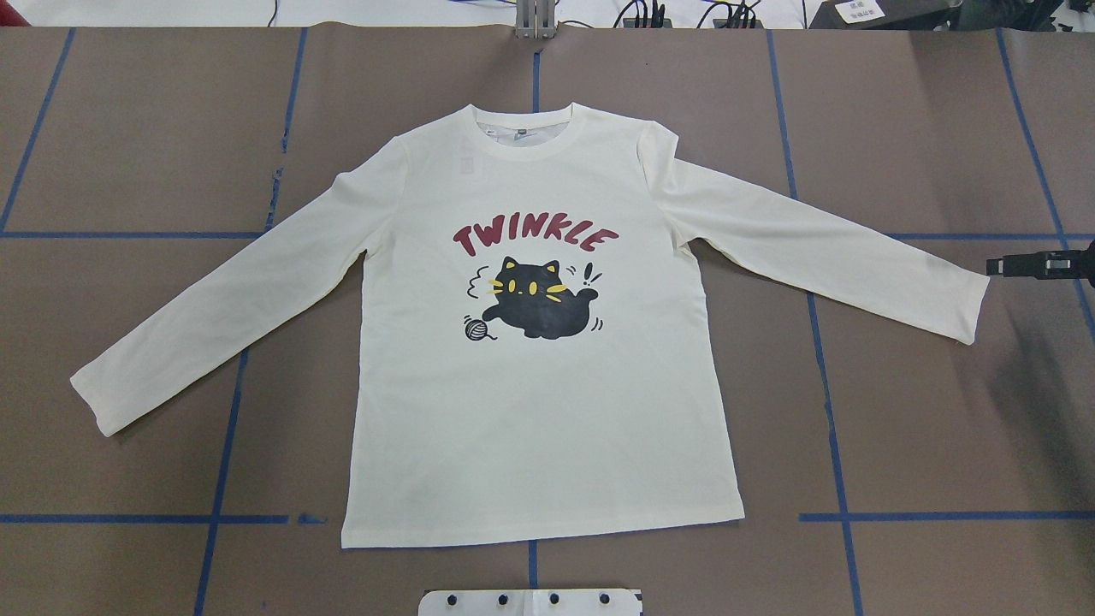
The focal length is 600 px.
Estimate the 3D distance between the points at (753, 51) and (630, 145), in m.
0.29
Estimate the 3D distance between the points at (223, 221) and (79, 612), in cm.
53.1
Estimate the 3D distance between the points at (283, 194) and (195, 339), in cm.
25.1
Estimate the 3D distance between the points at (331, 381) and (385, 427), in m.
0.10
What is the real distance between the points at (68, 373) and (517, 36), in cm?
83.8
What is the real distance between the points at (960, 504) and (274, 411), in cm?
90.5
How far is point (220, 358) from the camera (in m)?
0.82
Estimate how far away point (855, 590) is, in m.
0.73
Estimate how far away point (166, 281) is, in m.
0.86
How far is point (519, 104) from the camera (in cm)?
98.4
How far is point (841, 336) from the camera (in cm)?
85.2
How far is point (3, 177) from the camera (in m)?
0.92
